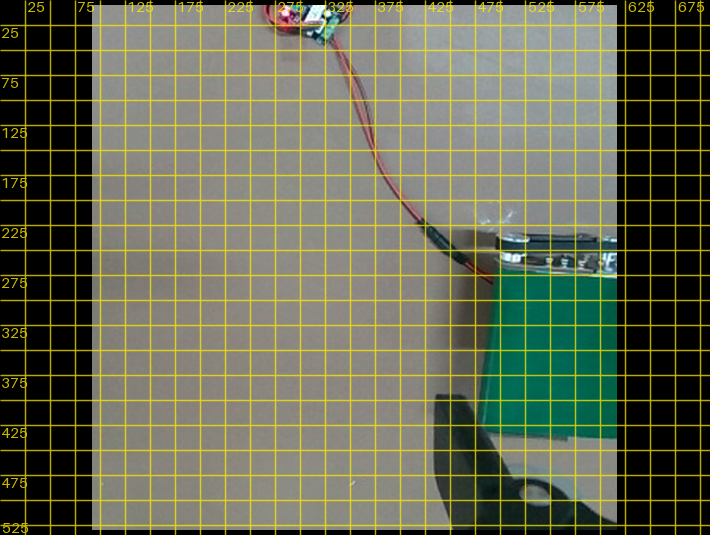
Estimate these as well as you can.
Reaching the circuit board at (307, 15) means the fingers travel 2.0 centimetres right, 17.4 centimetres up and 39.8 centimetres forward.
